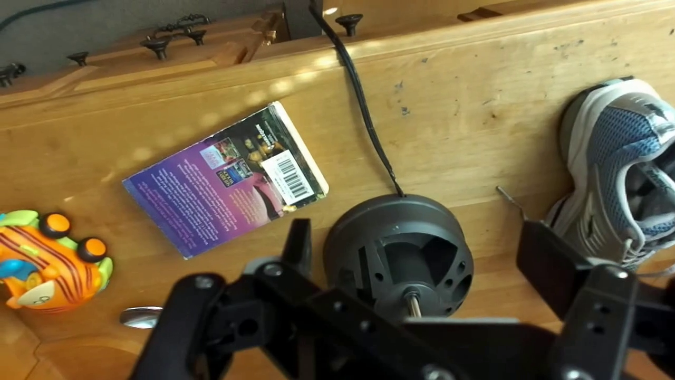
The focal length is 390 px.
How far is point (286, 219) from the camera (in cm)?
43.8
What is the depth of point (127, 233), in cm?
43.4
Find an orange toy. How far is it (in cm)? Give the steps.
Position in the image: (55, 269)
Edges: (56, 213), (56, 312)
Size in the image = 312 - 213 = 99 px
Actual size ≈ 10.4 cm
Distance from the camera = focal length · actual size / size in the image = 390 · 10.4 / 99 = 41.0 cm
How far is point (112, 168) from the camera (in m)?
0.392
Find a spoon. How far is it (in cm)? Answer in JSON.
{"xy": [137, 317], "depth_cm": 47.7}
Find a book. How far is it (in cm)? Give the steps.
Position in the image: (242, 177)
Edges: (156, 223), (305, 145)
Size in the image = √((305 - 156)² + (223 - 145)²) = 168 px
Actual size ≈ 17.3 cm
Distance from the camera = focal length · actual size / size in the image = 390 · 17.3 / 168 = 40.2 cm
